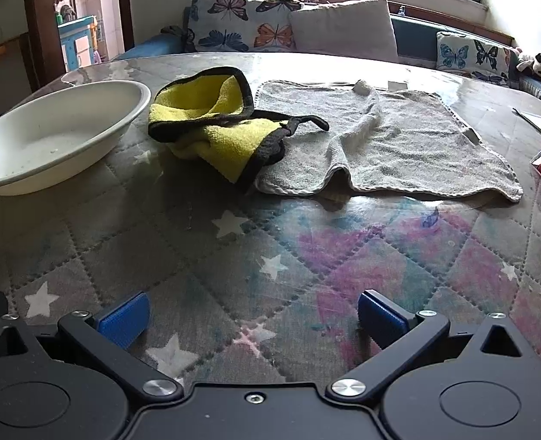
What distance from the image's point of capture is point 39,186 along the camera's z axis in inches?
8.36

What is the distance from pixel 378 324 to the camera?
0.12 metres

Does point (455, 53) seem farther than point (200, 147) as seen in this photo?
Yes

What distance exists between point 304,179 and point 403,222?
0.08m

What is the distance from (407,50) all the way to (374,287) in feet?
6.54

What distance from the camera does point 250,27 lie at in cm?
150.8

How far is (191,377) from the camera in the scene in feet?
0.42

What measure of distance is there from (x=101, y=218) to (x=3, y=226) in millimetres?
98

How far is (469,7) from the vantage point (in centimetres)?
199.1

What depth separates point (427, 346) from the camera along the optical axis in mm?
73

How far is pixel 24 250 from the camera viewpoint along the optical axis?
0.18 m

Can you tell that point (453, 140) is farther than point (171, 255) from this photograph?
Yes

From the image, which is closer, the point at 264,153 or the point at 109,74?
the point at 264,153

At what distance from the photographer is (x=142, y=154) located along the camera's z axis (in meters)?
0.28

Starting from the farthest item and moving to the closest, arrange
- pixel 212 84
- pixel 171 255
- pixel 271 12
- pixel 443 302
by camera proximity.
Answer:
pixel 271 12 → pixel 212 84 → pixel 171 255 → pixel 443 302

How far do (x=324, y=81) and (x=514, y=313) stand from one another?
16.29 inches

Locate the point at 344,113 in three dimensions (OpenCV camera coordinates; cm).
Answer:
(8.8, -12.6, 36.2)

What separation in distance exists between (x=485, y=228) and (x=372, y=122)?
17.1cm

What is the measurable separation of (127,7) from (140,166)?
2.03 meters

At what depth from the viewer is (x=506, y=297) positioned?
0.523ft

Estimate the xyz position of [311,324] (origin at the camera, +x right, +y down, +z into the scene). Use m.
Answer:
(0.021, 0.051, 0.152)

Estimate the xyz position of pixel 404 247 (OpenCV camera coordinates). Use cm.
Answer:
(8.5, 1.8, 19.3)

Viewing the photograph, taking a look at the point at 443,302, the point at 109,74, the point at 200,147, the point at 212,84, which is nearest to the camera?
the point at 443,302
